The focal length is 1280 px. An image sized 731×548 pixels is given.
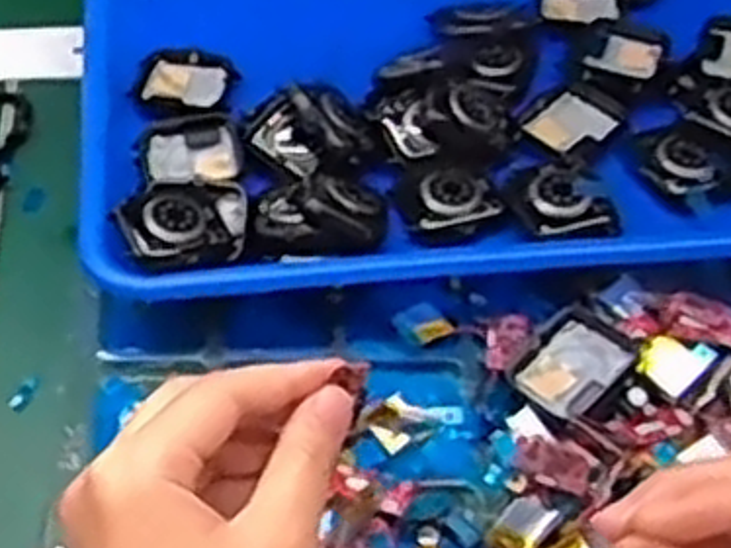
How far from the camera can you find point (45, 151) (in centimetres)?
56.8

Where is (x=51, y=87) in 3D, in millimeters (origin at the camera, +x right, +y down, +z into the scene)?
(-148, -88, 590)

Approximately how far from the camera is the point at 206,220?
494mm

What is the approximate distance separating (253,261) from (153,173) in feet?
0.21

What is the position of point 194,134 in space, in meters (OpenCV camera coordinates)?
(-0.072, -0.059, 0.535)

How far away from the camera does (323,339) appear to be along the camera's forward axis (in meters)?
0.50

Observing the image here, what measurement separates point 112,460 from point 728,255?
273mm

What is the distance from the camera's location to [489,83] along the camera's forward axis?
568 millimetres

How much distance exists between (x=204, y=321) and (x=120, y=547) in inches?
7.07

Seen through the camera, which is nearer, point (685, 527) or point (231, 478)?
point (685, 527)

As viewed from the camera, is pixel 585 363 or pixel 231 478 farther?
pixel 585 363

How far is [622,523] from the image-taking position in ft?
1.11

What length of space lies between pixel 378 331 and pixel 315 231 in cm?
4.6

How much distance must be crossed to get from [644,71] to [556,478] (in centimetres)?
19.6

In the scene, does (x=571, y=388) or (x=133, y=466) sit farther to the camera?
(x=571, y=388)

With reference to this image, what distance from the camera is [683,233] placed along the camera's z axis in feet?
1.72

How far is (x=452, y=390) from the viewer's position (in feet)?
1.63

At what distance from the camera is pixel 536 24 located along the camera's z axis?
1.921 feet

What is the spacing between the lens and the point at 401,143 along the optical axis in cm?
54.7

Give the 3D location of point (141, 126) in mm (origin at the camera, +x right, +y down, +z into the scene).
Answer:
(-98, -65, 552)

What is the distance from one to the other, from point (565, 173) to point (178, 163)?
15.6 centimetres

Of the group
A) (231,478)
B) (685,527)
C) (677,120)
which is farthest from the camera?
(677,120)

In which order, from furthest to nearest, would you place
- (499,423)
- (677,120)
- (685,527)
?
(677,120) > (499,423) > (685,527)
